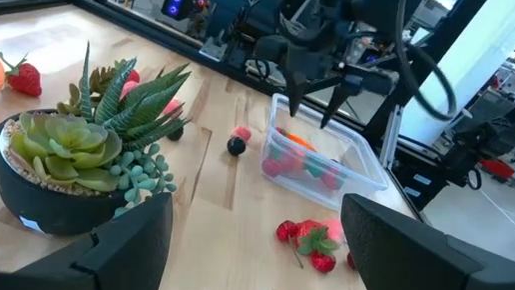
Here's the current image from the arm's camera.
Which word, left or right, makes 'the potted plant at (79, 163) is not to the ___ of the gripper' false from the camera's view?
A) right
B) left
B)
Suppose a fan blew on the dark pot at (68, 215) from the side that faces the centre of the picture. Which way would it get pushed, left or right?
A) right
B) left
B)
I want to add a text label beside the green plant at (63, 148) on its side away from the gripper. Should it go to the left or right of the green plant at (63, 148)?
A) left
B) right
A)
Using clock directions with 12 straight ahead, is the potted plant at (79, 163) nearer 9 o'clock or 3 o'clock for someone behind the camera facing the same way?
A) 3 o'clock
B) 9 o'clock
B)
